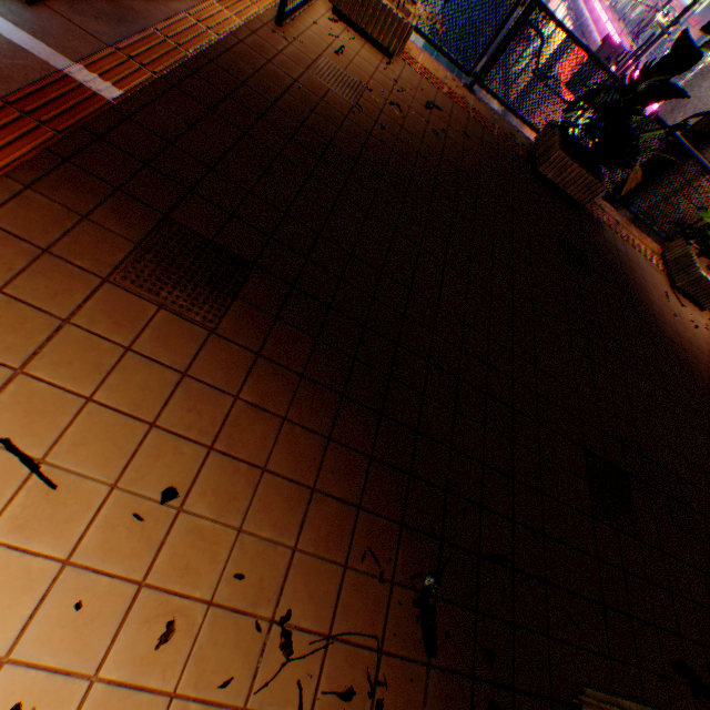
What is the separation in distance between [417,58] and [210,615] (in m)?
6.88

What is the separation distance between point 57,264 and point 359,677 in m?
2.47

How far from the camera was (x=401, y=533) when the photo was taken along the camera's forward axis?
2.03 m

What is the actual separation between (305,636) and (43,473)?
1.31 meters

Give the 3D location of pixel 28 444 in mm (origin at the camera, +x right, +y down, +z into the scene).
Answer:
(-1331, 364, 1446)

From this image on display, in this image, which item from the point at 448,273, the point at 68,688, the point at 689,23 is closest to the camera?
the point at 68,688

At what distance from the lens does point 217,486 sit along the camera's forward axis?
5.57ft

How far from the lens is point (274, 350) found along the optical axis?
2146 mm

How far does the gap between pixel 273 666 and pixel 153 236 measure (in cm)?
226

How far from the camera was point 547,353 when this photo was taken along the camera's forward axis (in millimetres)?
3541

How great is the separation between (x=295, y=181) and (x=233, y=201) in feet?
2.08

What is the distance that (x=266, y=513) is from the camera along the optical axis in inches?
68.8

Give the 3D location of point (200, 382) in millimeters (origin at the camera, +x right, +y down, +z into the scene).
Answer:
(-813, 143, 1865)

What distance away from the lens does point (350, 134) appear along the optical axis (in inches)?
140

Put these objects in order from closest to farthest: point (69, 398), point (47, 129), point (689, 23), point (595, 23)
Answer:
point (69, 398)
point (47, 129)
point (595, 23)
point (689, 23)

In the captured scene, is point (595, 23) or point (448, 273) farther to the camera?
point (595, 23)

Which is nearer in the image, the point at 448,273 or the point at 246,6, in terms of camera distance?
the point at 448,273

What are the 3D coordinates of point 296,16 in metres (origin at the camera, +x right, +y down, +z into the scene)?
(-0.64, -3.72, 3.89)

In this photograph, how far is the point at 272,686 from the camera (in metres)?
1.48

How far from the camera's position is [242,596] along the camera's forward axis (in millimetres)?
1562

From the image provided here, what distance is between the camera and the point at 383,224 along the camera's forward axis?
318cm

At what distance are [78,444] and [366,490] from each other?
4.63 feet

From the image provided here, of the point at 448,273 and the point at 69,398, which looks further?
the point at 448,273
